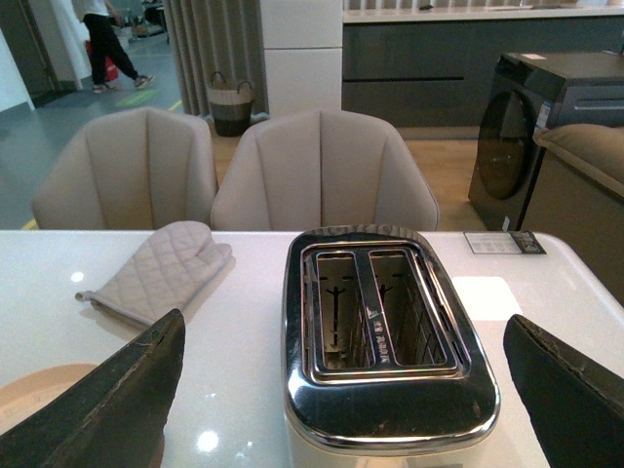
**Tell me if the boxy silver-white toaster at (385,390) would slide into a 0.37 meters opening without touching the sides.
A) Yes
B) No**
A) Yes

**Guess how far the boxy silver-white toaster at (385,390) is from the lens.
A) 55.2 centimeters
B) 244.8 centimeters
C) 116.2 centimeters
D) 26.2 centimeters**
D) 26.2 centimeters

